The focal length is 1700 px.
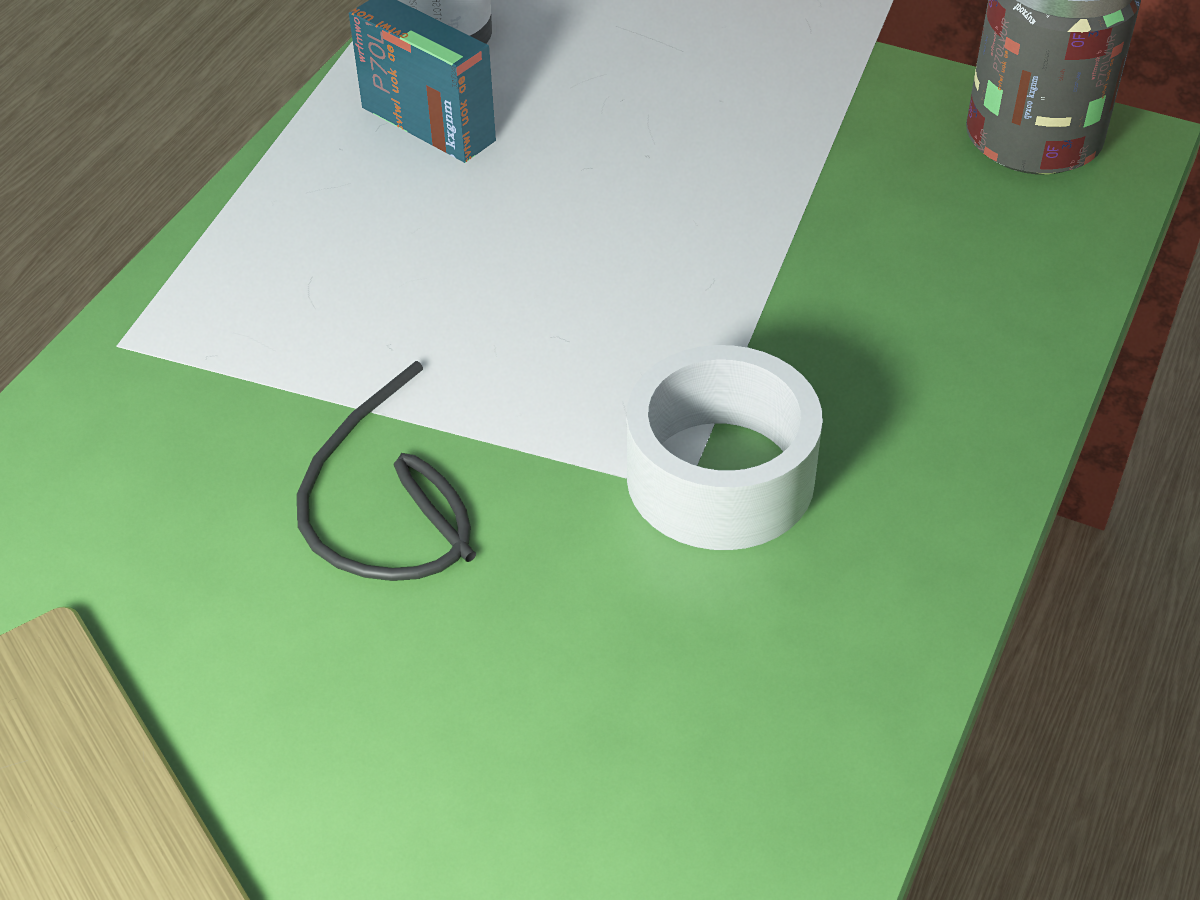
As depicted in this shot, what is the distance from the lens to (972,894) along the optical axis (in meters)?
1.565

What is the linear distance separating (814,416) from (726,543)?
0.077m

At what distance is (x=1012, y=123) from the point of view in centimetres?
101.8

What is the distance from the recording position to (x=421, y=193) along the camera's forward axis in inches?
40.87

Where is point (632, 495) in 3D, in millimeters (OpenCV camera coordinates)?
(17, 23, 868)

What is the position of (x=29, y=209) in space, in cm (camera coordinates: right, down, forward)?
(-75.2, -31.7, 223.9)

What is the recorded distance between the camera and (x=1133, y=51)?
1.442 m

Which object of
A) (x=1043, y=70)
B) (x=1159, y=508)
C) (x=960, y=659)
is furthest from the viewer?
(x=1159, y=508)

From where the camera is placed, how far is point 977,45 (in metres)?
1.505

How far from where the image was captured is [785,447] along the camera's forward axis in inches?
34.94

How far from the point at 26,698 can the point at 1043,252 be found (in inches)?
24.06

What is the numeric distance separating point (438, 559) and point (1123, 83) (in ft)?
2.962

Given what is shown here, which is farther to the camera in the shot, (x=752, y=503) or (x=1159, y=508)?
(x=1159, y=508)

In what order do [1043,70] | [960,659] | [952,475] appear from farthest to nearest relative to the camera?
[1043,70] → [952,475] → [960,659]

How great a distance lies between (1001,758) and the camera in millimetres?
1661

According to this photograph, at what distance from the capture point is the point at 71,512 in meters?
0.872

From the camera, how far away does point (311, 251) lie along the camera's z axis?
1003 millimetres

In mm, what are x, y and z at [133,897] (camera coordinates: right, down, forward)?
(-196, 188, 713)

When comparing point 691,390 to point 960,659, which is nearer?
point 960,659

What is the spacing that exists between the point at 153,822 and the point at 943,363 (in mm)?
479

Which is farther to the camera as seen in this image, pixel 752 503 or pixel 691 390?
pixel 691 390

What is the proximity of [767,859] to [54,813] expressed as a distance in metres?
0.311

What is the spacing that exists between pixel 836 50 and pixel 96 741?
2.178ft
